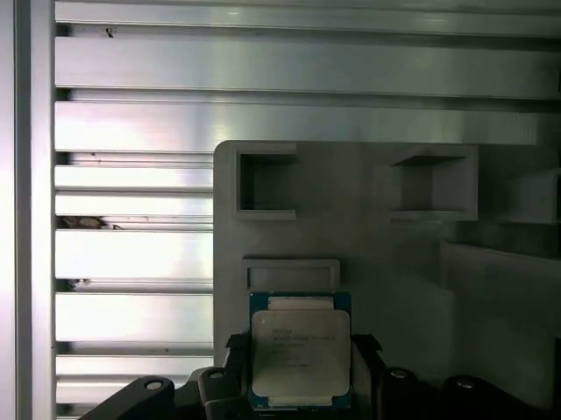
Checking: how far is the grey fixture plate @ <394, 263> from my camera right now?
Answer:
8.4in or so.
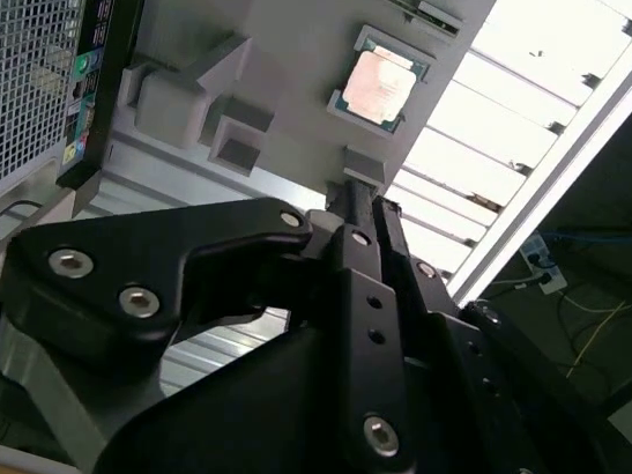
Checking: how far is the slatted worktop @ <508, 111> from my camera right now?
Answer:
13.5in or so.
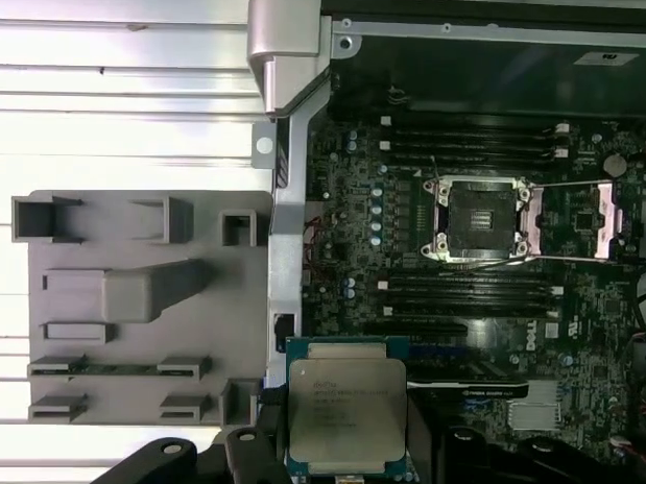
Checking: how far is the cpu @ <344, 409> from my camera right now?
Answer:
5.7in or so.
